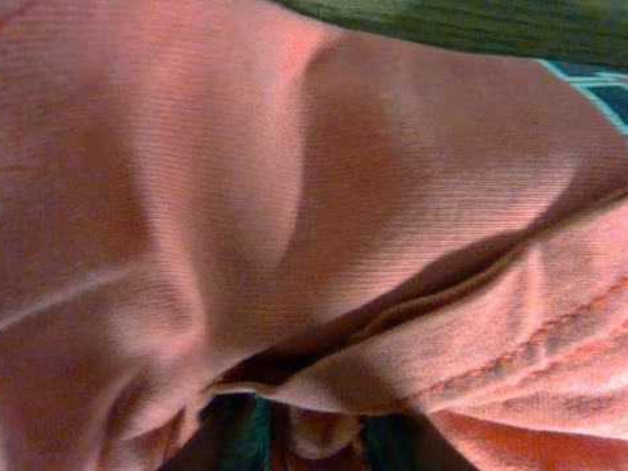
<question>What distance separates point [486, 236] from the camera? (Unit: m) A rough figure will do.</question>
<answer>0.08 m</answer>
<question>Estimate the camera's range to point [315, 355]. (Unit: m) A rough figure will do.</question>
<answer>0.08 m</answer>
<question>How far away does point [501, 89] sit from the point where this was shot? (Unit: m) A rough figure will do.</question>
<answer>0.08 m</answer>
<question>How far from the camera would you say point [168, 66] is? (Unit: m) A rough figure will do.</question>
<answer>0.07 m</answer>
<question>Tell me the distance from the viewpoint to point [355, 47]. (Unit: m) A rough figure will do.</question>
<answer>0.08 m</answer>
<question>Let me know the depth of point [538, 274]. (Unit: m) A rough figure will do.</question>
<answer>0.08 m</answer>
